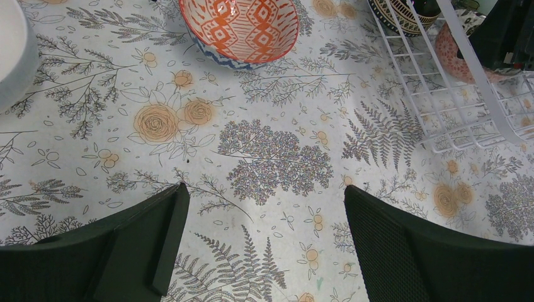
Along the approach direction, how far is the orange patterned bowl @ (244, 31) past the fingertips?
(A) 132 millimetres
(B) 222 millimetres
B
If the gripper moves 35 millimetres in the direction it points, is it still short of the white bowl @ (19, 53), or not?
(A) Yes
(B) No
A
Would you need to slide right to line up with the white bowl @ (19, 53)?
(A) Yes
(B) No
B
How far does the orange patterned bowl @ (244, 31) sit to either side of the jaws?
(A) left by 26 millimetres
(B) right by 26 millimetres
A
